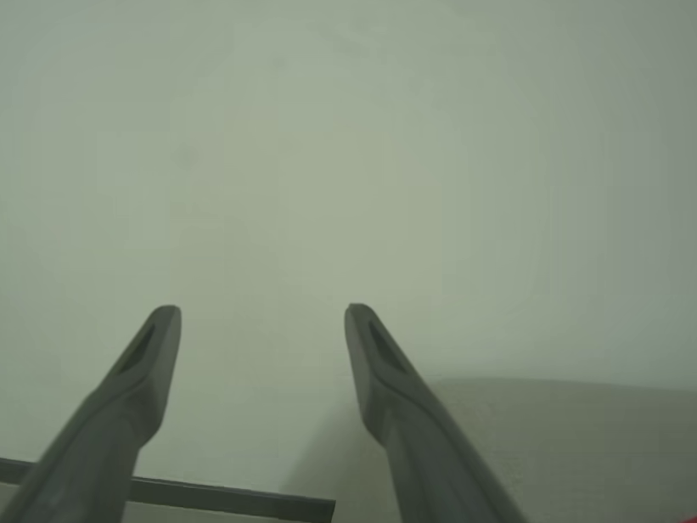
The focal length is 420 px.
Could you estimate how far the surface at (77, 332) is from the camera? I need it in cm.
43.1 cm
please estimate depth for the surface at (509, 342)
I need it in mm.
462 mm
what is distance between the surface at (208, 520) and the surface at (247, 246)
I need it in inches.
16.5 in
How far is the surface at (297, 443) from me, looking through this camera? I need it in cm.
51.0 cm
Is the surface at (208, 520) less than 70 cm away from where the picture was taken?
yes
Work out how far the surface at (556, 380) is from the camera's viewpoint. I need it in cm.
48.6 cm
